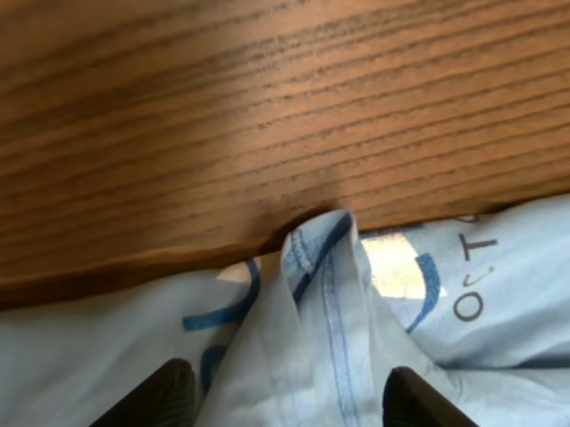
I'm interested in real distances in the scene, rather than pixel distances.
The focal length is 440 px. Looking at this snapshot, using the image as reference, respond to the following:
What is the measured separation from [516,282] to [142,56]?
0.177 meters

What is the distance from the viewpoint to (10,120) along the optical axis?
0.473 ft

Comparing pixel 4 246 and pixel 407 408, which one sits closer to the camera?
pixel 407 408

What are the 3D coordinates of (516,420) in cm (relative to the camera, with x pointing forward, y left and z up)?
(20.3, -11.0, -9.8)

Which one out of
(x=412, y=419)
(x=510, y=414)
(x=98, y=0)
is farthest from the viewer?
(x=510, y=414)

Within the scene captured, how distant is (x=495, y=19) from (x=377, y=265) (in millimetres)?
101

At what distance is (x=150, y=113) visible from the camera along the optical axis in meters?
0.151

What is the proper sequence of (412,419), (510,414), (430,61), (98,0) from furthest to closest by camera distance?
(510,414), (430,61), (98,0), (412,419)

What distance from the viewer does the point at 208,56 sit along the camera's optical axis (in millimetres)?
149

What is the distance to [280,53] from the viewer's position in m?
0.153

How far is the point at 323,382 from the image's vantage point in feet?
0.517

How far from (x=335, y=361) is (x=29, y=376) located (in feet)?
0.384

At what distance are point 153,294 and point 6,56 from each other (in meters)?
0.091

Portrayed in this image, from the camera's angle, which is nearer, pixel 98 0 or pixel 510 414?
pixel 98 0

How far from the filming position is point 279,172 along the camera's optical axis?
16.4 cm

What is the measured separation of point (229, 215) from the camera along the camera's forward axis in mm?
165

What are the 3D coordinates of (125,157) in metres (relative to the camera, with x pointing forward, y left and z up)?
(0.153, 0.055, 0.019)

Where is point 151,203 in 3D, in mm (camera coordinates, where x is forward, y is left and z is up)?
(159, 47, 4)

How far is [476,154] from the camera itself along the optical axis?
17.6 cm

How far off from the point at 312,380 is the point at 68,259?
0.098 metres

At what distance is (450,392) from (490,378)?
0.78 inches

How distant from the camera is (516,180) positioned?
0.182 metres

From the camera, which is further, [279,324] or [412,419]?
[279,324]
